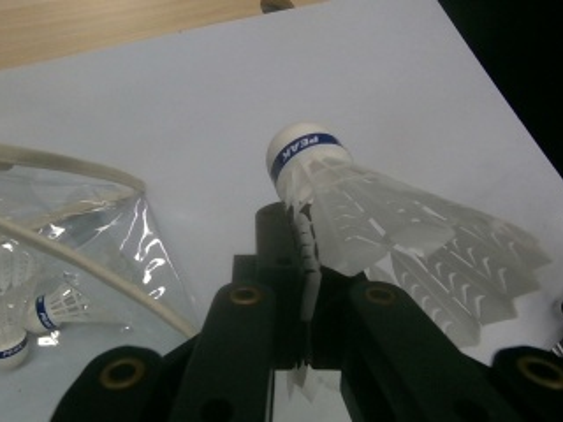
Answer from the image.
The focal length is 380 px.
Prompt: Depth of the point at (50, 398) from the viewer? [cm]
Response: Around 26.5 cm.

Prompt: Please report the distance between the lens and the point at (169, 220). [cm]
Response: The camera is 33.9 cm from the point at (169, 220).

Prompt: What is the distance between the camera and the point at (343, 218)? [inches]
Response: Approximately 3.7 in.

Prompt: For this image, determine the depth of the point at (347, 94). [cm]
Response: Maybe 46.1 cm.

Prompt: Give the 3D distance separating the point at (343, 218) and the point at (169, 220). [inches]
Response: ~10.7 in

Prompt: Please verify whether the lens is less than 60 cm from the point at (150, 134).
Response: Yep.

